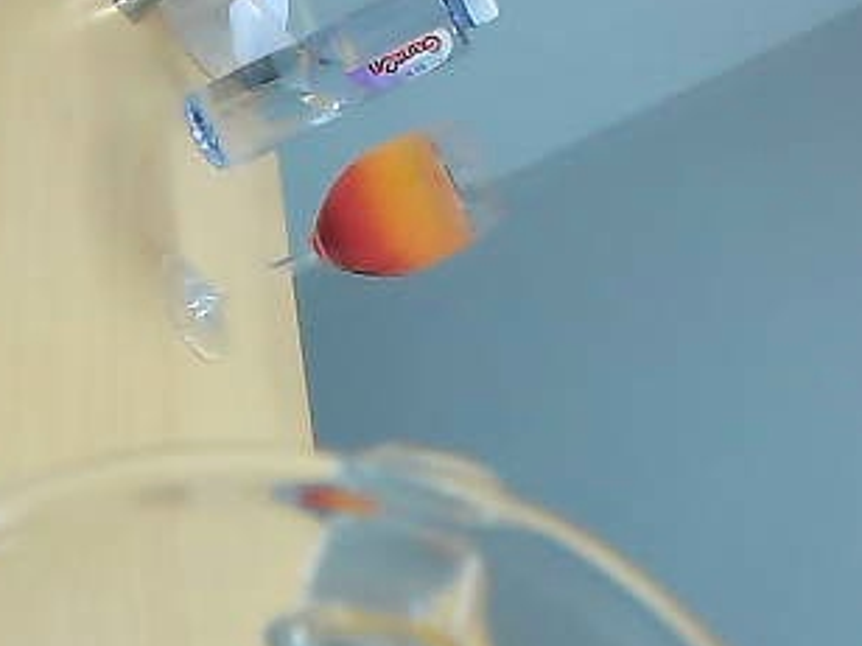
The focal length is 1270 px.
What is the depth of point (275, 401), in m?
0.86
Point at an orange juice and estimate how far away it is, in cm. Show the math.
Position in the image: (393, 216)
Opposite edges: (317, 249), (452, 182)
Size in pixels = sqrt((452 - 317)^2 + (249 - 182)^2) = 151 px
True size: about 9.1 cm
Depth = focal length * true size / size in pixels = 1270 * 9.1 / 151 = 76.5 cm
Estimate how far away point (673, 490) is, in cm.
198.3
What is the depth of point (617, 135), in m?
2.54
